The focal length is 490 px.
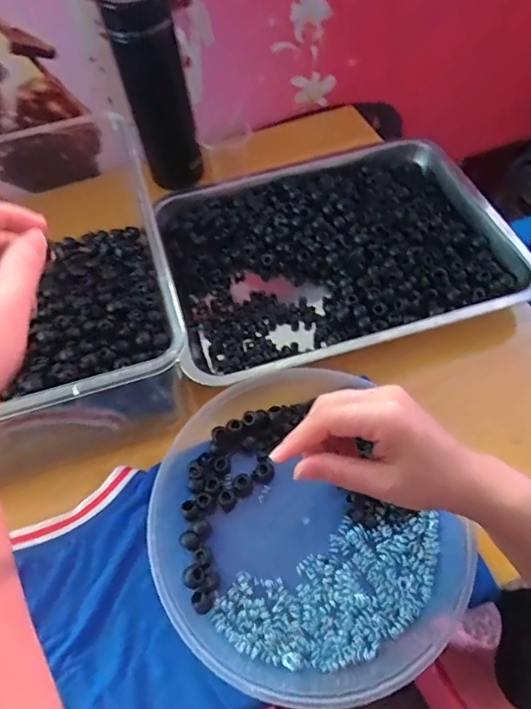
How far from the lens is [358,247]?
20.15 inches

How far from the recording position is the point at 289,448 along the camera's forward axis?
301 millimetres

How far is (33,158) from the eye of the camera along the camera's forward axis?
2.047 feet

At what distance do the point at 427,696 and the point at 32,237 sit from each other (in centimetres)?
81.6

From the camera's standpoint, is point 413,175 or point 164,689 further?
point 413,175

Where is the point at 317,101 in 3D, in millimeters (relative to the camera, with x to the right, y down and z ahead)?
(80, -389, 741)

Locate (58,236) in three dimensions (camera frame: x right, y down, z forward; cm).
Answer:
(-24.0, -13.7, 56.0)

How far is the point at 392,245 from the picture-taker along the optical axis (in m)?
0.51

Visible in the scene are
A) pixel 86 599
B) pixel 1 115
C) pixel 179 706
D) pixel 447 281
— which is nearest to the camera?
pixel 179 706

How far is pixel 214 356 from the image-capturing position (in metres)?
0.47

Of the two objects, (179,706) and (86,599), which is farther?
(86,599)

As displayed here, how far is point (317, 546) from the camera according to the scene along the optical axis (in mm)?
374

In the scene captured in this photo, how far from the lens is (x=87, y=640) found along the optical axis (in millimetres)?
349

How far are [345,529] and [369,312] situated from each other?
20.0cm

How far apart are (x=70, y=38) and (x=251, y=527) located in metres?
0.57

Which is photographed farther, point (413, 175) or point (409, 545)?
point (413, 175)

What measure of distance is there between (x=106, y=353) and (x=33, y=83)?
0.37 m

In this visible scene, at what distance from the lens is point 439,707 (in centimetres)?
72.2

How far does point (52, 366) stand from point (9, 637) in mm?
244

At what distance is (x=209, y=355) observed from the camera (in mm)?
476

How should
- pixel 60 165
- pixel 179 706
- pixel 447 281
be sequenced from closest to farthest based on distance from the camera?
pixel 179 706 < pixel 447 281 < pixel 60 165

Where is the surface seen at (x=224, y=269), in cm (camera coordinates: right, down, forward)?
(-4.5, -9.4, 53.8)

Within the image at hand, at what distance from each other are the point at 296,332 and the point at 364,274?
0.09 metres
